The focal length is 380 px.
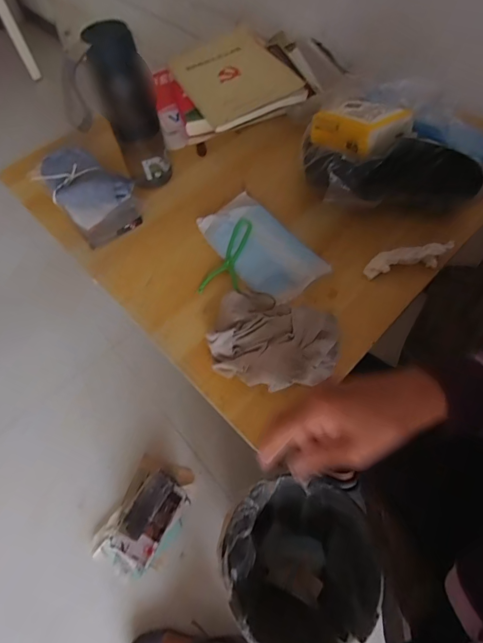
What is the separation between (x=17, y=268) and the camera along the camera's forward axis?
1.307 meters

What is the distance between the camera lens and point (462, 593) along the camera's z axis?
0.390 meters

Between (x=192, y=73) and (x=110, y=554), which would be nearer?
(x=192, y=73)

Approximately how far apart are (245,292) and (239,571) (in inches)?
17.53

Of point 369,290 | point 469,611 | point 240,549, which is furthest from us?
point 240,549

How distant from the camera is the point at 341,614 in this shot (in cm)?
60.8

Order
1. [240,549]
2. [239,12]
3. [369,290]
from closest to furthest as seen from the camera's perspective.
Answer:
[369,290], [240,549], [239,12]

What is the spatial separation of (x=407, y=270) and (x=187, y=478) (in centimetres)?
69.5

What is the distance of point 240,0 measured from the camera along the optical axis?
3.140ft

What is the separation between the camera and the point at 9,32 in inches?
65.52

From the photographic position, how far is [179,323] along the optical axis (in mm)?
513

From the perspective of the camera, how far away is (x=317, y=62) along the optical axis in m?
0.762

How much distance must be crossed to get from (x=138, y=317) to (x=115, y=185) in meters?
0.210

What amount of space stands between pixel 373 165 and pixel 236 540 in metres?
0.593

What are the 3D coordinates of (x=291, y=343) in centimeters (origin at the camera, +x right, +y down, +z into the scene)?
(5.8, 2.4, 43.8)

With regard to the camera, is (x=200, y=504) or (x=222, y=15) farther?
(x=222, y=15)

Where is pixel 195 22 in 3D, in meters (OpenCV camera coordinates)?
(-0.141, -0.924, 1.091)

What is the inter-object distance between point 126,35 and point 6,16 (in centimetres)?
177.6

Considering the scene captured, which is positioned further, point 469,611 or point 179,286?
point 179,286

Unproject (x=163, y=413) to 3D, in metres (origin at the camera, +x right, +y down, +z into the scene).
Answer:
(-0.201, 0.233, 0.983)

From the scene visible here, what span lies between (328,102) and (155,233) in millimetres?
392

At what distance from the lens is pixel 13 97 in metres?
1.814

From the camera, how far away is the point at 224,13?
1.024m
